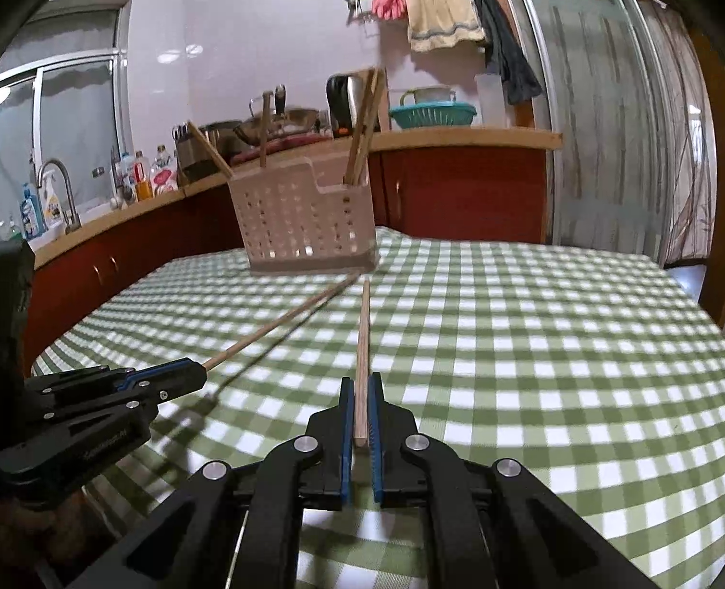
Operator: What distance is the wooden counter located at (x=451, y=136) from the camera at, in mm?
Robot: Its depth is about 527 millimetres.
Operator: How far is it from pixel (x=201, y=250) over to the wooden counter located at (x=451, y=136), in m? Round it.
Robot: It comes to 0.91 metres.
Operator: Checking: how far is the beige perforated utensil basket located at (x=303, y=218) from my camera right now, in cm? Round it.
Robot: About 34 centimetres from the camera.
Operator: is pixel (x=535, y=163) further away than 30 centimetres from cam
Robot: Yes
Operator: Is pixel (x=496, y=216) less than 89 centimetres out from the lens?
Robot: Yes
